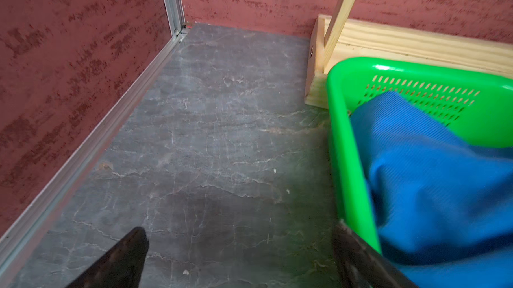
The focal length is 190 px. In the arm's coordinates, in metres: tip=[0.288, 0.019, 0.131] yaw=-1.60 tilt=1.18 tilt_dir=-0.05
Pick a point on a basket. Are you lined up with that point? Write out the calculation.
Basket: at (459, 91)
Going straight down, the gripper lands at: (234, 267)
Gap right in the picture ≈ 0.284 m
Gap up in the picture ≈ 0.166 m
Picture right, in the arm's axes = (cos(yaw), sin(yaw)) = (cos(-1.60), sin(-1.60)) = (-0.029, -1.000)
Picture up, in the arm's axes = (-sin(yaw), cos(yaw)) = (1.000, -0.029)
Move = gap right × picture right + gap up × picture up = 0.284 × (-0.029, -1.000) + 0.166 × (1.000, -0.029) = (0.158, -0.289) m
Goal = tip + move = (0.288, 0.019) + (0.158, -0.289) = (0.446, -0.270) m
Length of the move = √(0.158² + (-0.289)²) = 0.329 m
Lined up (within 0.02 m)? 0.329 ≥ 0.02, so no
